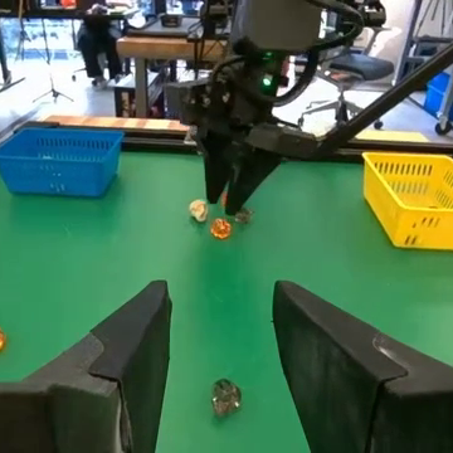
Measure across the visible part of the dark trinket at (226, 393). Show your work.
Actual size: about 2.5 cm
Edges: (226, 379), (226, 415)
Size in pixels = 415 - 379 = 36 px
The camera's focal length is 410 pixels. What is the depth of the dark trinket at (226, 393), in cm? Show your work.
Distance from the camera = focal length * actual size / size in pixels = 410 * 2.5 / 36 = 28.5 cm
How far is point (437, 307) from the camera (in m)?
0.366
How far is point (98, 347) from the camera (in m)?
0.069
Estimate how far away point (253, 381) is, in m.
0.292
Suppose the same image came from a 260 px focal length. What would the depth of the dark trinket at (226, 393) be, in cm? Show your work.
Distance from the camera = focal length * actual size / size in pixels = 260 * 2.5 / 36 = 18.1 cm
